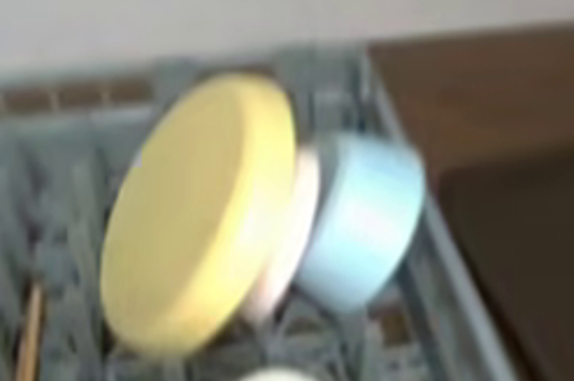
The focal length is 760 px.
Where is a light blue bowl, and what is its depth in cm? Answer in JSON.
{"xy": [370, 166], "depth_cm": 44.9}
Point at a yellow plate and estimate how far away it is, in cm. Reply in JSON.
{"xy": [205, 193], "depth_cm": 41.9}
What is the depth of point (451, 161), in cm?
63.9
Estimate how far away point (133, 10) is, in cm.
72.2
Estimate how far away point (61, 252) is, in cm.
54.2
